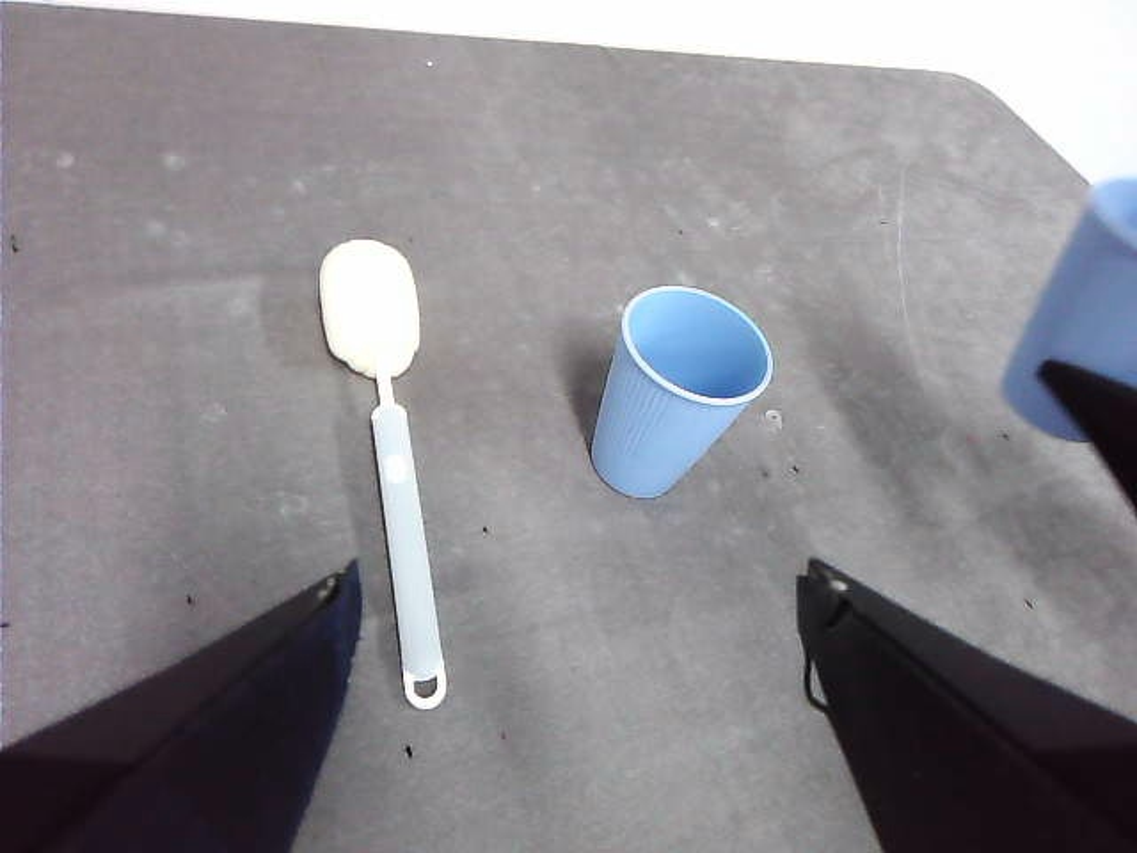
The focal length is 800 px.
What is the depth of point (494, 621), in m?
0.41
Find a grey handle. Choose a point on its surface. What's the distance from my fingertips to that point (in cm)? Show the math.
Where the fingertips would meet: pixel (581, 590), depth ≈ 13.3 cm
Grey handle: pixel (416, 613), depth ≈ 38.8 cm
Forward = object depth - fingertip depth = 38.8 - 13.3 = 25.5 cm
Right of the fingertips ≈ -7.9 cm
Down from the fingertips ≈ 6.3 cm
Distance = sqrt(forward^2 + right^2 + down^2) = sqrt(25.5^2 + (-7.9)^2 + 6.3^2) = 27.4 cm
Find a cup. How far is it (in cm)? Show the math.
Position in the image: (693, 359)
Opposite edges: (592, 457), (733, 306)
Size in the image = sqrt((733 - 592)^2 + (457 - 306)^2) = 207 px
Real size ≈ 11.8 cm
Distance = focal length * real size / size in the image = 800 * 11.8 / 207 = 45.6 cm
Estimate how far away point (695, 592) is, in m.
0.45
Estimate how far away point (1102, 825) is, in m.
0.07
